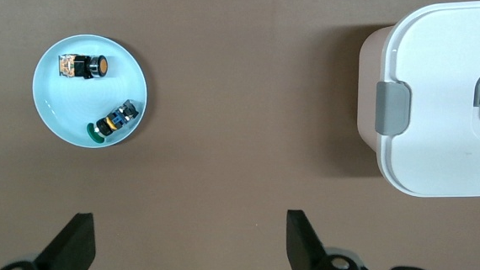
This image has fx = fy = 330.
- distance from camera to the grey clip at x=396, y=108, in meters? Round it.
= 0.38
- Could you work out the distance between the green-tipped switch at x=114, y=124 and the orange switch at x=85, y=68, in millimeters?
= 97
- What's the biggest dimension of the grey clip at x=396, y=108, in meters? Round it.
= 0.06
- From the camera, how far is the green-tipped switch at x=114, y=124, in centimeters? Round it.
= 51
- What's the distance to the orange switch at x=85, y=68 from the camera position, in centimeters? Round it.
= 50
